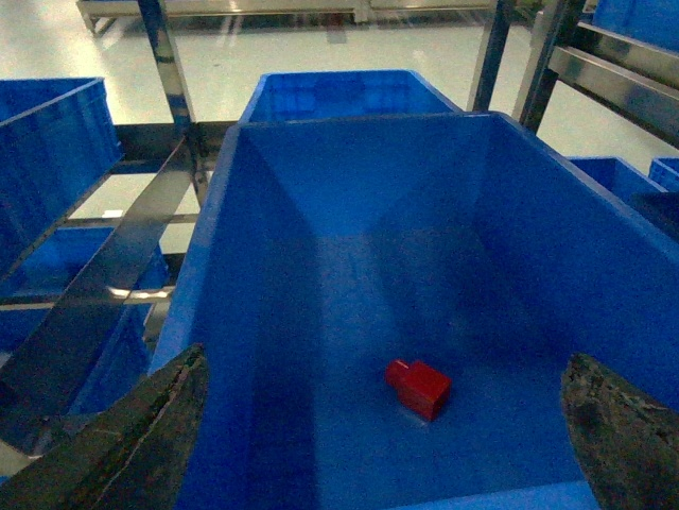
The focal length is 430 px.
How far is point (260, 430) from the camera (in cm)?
38.1
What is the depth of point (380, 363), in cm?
43.9
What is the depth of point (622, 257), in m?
0.338
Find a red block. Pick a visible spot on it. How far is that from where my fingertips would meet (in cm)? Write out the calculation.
Where the fingertips would meet: at (381, 361), depth ≈ 10.1 cm
Red block: at (421, 388), depth ≈ 37.2 cm
Forward = object depth - fingertip depth = 37.2 - 10.1 = 27.1 cm
Right of the fingertips ≈ 6.0 cm
Down from the fingertips ≈ 8.6 cm
Distance = √(forward² + right² + down²) = √(27.1² + 6.0² + 8.6²) = 29.1 cm
